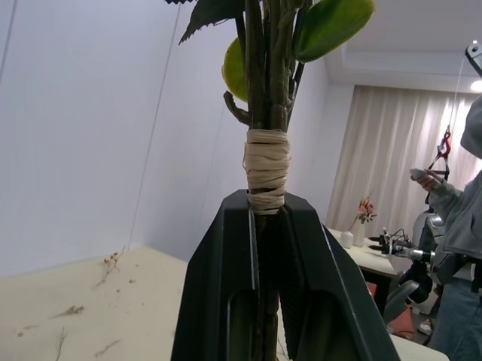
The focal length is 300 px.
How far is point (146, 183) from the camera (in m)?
0.81
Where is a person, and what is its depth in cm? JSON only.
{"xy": [459, 225], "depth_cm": 102.7}
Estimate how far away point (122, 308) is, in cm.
51.7
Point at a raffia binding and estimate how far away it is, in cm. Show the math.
Position in the image: (266, 169)
Edge pixels: (266, 130), (266, 214)
Apparent size = 214 − 130 = 84 px
Real size ≈ 2.3 cm
Distance from the camera = focal length × real size ÷ apparent size = 300 × 2.3 ÷ 84 = 8.2 cm
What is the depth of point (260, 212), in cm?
8.1
